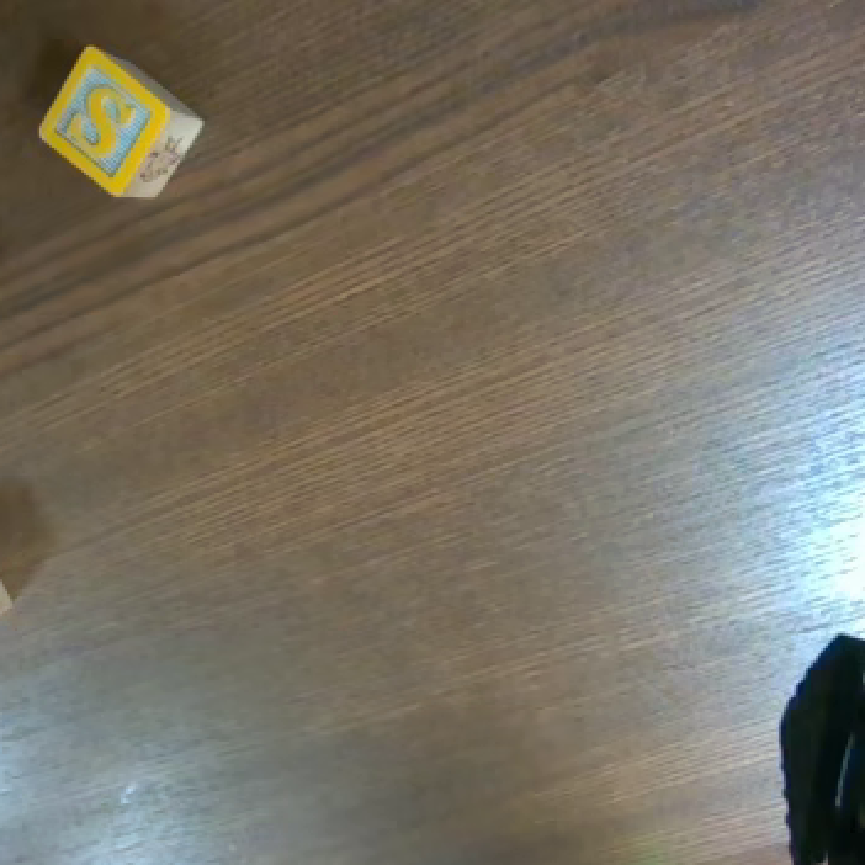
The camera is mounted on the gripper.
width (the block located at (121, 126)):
3.9 centimetres
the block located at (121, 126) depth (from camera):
22.9 centimetres
